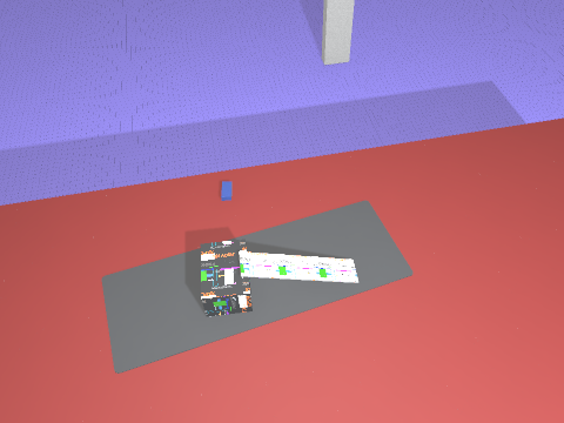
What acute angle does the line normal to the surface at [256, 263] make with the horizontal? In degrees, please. 73
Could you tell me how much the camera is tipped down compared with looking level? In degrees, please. 49
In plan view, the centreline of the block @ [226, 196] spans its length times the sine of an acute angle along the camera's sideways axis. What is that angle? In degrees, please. 0
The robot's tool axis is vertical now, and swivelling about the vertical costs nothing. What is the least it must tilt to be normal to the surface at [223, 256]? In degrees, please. 0
